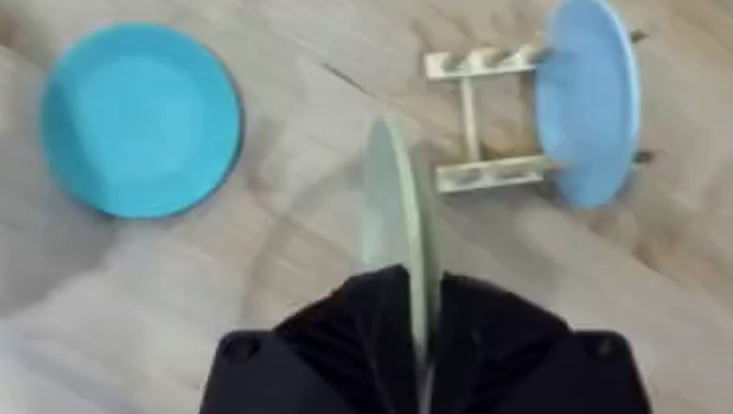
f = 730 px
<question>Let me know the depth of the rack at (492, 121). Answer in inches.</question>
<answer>Roughly 17.8in.</answer>
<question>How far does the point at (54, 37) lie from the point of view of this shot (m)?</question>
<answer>0.448m or so.</answer>
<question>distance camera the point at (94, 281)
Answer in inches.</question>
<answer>17.8in, roughly.</answer>
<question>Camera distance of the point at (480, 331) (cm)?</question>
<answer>About 15.5cm.</answer>
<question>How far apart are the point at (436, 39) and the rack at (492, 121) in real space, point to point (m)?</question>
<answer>Close to 0.061m.</answer>
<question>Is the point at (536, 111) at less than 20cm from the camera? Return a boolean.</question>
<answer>false</answer>
